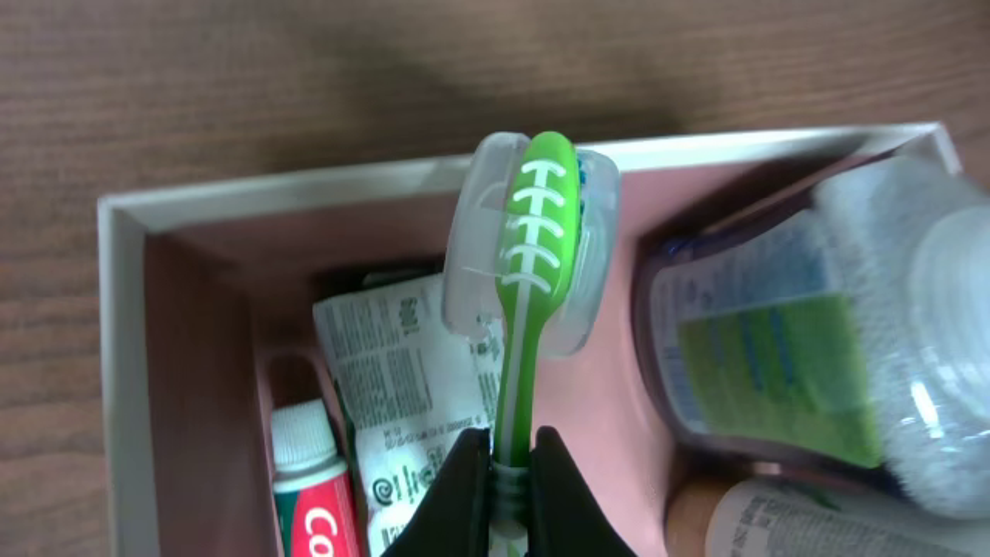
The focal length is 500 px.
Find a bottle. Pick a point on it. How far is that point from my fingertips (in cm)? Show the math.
Where the fingertips would meet: pixel (492, 457), depth ≈ 9.5 cm
Bottle: pixel (311, 485), depth ≈ 14.1 cm
Forward = object depth - fingertip depth = 14.1 - 9.5 = 4.6 cm
Right of the fingertips ≈ -5.1 cm
Down from the fingertips ≈ 2.4 cm
Distance = √(forward² + right² + down²) = √(4.6² + (-5.1)² + 2.4²) = 7.3 cm
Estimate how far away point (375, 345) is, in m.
0.14
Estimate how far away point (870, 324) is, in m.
0.10
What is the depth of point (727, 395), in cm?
14.6
